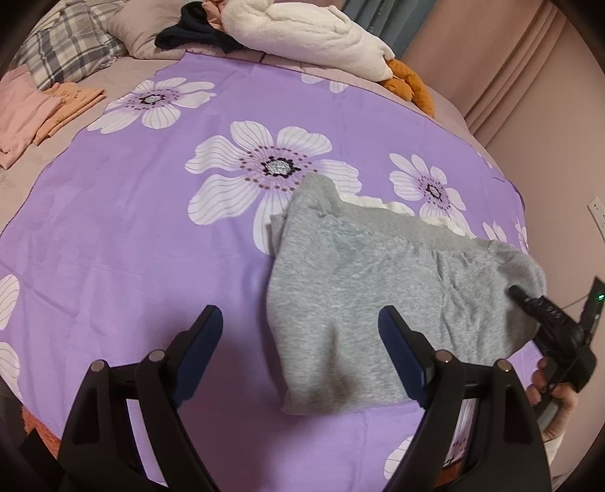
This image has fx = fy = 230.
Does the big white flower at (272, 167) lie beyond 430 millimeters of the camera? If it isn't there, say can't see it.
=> no
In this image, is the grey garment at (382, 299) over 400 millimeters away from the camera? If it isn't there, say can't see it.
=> no
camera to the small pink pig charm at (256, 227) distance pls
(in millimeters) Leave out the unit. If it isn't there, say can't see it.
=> can't see it
